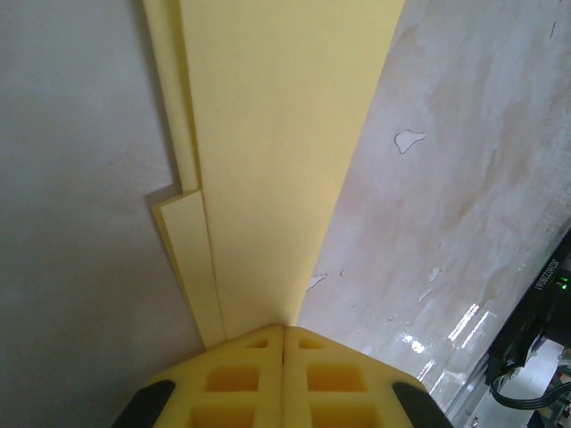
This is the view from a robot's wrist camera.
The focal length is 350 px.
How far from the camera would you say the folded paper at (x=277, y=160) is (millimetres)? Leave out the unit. 71
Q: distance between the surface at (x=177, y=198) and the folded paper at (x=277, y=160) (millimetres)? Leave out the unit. 22
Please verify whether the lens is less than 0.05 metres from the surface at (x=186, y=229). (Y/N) N
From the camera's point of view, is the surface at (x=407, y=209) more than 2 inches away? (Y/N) Y
